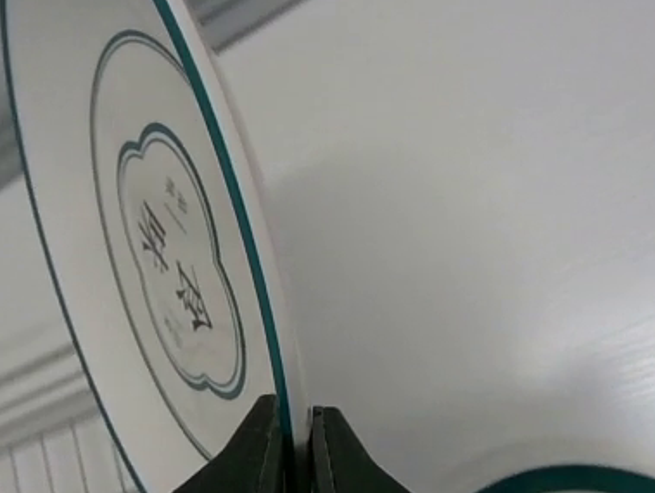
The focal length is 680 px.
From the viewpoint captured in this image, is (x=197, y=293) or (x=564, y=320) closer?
(x=197, y=293)

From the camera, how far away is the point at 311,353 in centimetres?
43.4

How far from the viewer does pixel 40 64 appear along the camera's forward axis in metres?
0.215

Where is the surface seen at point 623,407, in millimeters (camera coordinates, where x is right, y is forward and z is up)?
(160, 365, -87)

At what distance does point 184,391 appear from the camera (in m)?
0.229

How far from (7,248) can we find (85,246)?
1.129 ft

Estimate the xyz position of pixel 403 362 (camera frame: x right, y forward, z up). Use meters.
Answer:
(0.046, 0.412, -0.071)

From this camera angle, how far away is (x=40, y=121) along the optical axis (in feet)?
0.753

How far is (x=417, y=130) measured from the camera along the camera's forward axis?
0.442 m

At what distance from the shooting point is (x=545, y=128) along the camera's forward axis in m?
0.414

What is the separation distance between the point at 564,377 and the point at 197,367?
0.793ft

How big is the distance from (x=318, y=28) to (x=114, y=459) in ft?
1.094

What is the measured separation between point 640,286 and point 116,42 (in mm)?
308

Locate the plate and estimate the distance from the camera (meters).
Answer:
(156,244), 0.210 meters

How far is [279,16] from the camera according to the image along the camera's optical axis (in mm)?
503

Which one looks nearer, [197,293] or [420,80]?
[197,293]

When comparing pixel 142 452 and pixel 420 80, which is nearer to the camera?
pixel 142 452

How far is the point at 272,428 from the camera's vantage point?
0.119m
